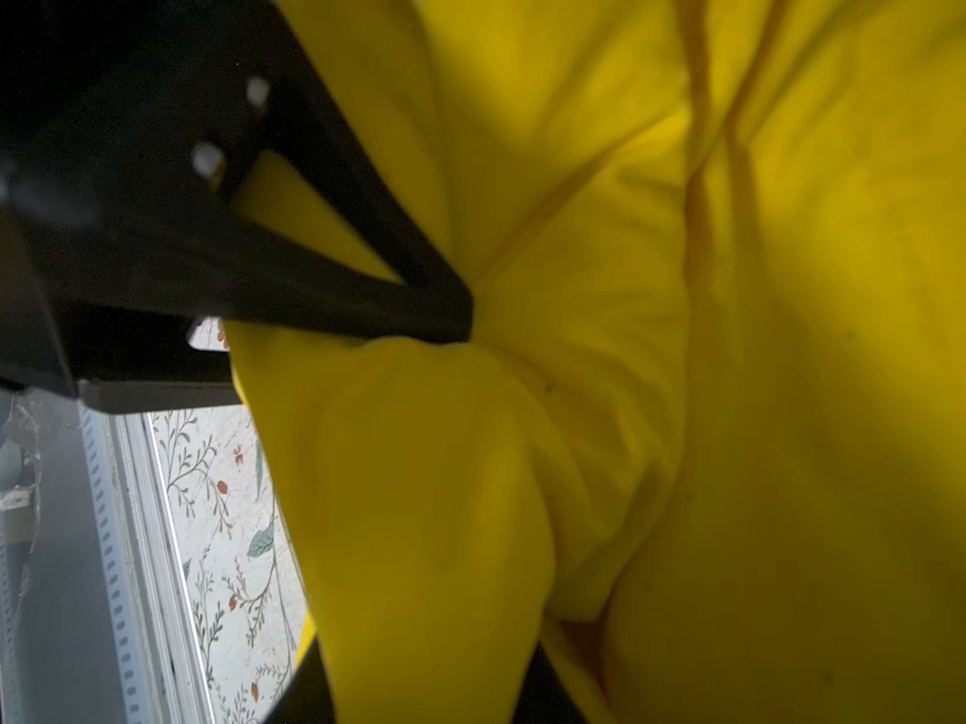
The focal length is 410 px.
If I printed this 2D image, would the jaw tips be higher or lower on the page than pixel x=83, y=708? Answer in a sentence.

The jaw tips are higher in the 2D image.

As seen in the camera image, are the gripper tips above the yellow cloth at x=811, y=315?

No.

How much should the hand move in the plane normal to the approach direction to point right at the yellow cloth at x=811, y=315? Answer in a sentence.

To center the yellow cloth at x=811, y=315 on the tool axis, the gripper moves 77 millimetres to the right and 58 millimetres up.

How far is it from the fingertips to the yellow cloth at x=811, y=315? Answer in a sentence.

The fingertips are 97 millimetres from the yellow cloth at x=811, y=315.

